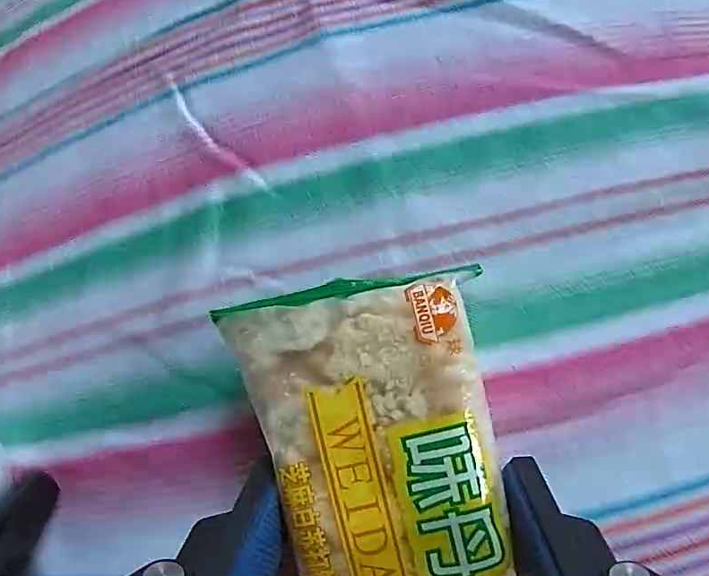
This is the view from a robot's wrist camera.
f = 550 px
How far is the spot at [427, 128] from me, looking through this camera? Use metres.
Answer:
0.151 metres
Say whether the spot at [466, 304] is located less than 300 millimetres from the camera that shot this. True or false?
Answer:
True
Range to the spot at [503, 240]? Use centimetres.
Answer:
14.0 centimetres
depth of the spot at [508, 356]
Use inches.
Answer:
5.2 inches
